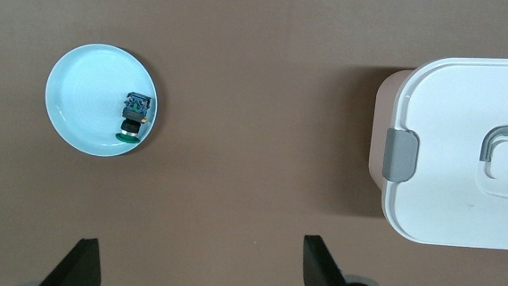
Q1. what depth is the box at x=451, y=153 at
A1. Approx. 416 mm.

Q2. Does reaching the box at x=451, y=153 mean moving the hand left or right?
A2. Right.

